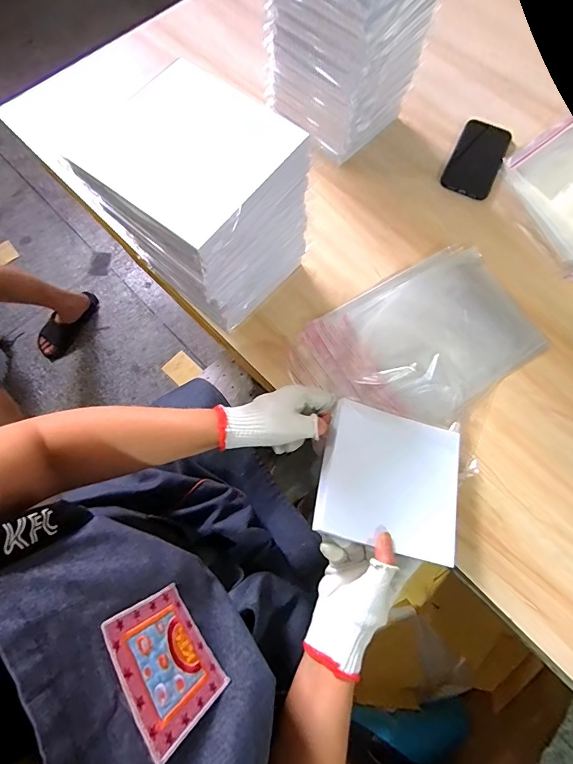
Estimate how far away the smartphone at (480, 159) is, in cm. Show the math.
Opposite edges: (492, 124), (461, 195)
Physical size across the line of sight ≈ 12.5 cm
Size in the image = sqrt((492 - 461)^2 + (195 - 124)^2) = 77 px
Focal length ≈ 390 px
Depth = focal length * physical size / size in the image = 390 * 12.5 / 77 = 63.3 cm
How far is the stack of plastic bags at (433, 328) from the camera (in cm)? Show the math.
Opposite edges: (308, 384), (474, 250)
Physical size across the line of sight ≈ 29.0 cm
Size in the image = sqrt((474 - 308)^2 + (384 - 250)^2) = 213 px
Depth = focal length * physical size / size in the image = 390 * 29.0 / 213 = 53.1 cm
